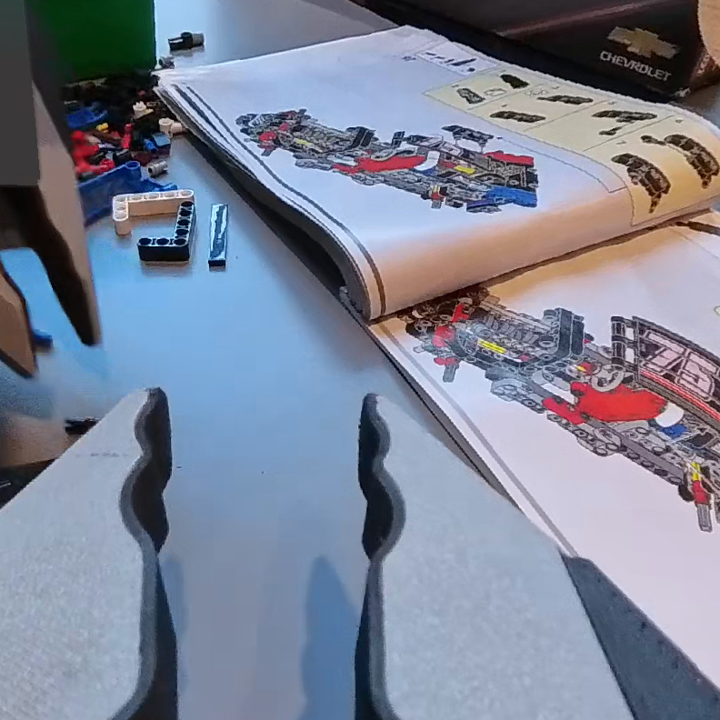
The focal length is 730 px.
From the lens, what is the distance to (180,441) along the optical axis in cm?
25.6

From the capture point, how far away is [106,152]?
0.405 meters

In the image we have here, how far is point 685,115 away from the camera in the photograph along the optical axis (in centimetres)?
38.8

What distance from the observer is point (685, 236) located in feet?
1.212

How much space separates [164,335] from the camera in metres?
0.299

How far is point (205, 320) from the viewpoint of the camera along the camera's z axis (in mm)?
309
